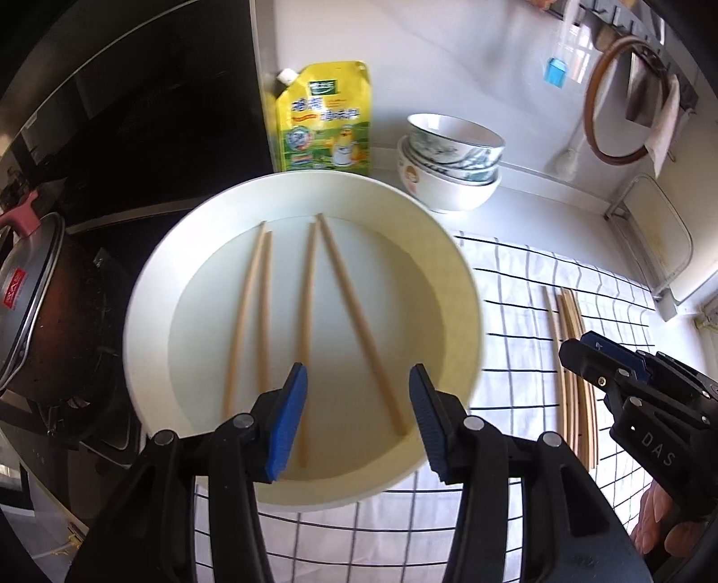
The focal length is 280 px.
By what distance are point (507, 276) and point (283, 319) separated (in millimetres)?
258

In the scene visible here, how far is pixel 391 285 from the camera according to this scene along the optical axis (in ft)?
0.854

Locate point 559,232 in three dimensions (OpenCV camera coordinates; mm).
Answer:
(340, -116, 365)

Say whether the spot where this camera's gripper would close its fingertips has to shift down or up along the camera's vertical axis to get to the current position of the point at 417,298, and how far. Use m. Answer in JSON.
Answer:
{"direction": "up", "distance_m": 0.036}

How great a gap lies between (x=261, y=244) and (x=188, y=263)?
82mm

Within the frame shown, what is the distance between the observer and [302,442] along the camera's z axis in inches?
7.38

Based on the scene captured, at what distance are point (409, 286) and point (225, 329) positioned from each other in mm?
178

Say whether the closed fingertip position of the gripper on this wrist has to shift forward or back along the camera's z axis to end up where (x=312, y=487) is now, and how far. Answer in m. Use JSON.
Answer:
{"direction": "forward", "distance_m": 0.029}

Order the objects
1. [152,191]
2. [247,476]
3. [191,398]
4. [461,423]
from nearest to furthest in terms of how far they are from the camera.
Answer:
[247,476] → [461,423] → [191,398] → [152,191]

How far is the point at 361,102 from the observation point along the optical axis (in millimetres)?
296

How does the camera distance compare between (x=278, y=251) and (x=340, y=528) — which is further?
(x=278, y=251)

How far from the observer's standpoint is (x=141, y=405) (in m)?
0.141

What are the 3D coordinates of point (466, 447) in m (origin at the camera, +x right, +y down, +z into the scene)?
(0.032, 0.044, 0.069)

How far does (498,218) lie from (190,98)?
0.447 meters

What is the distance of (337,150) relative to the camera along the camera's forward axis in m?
0.339

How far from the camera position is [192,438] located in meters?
0.070

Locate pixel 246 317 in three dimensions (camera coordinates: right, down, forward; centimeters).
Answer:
(-10.1, 1.5, 23.5)

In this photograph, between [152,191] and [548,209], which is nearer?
[152,191]

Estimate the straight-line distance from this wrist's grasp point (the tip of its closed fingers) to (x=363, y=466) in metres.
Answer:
0.103

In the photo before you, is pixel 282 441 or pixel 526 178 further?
pixel 526 178

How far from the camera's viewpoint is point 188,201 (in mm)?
339

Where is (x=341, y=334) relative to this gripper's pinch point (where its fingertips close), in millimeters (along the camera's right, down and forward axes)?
(-14, -6, 103)

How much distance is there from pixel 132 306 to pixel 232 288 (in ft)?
0.337

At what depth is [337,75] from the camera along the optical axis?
267mm

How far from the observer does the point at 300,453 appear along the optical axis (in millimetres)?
183

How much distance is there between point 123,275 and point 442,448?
34.7 cm

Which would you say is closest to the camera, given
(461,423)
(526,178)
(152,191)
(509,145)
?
(461,423)
